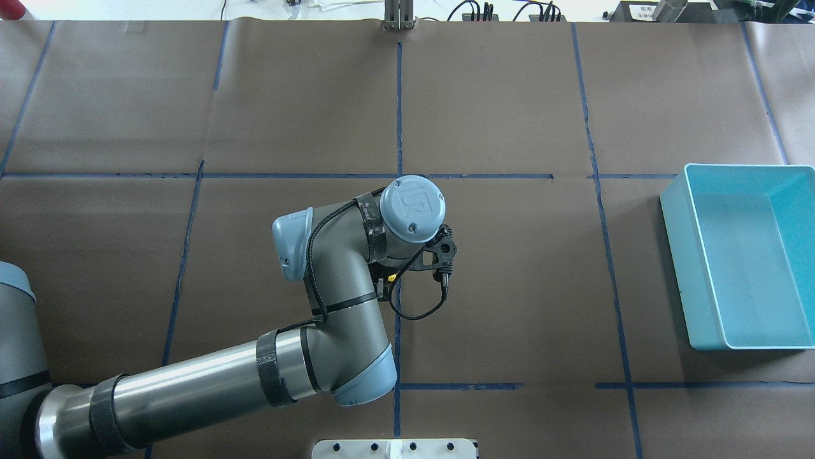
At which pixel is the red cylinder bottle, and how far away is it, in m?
(9, 9), 1.141 m
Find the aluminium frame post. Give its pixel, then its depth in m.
(391, 11), 0.987 m
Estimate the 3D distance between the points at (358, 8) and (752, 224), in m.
1.047
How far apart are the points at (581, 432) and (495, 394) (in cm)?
14.9
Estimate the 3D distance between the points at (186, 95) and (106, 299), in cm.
45.4
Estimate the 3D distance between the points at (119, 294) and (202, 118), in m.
0.386
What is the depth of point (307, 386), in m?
0.472
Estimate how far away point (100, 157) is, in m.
0.903
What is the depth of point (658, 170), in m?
0.903
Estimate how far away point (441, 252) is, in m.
0.659
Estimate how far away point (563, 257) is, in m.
0.840
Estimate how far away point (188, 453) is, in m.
0.715
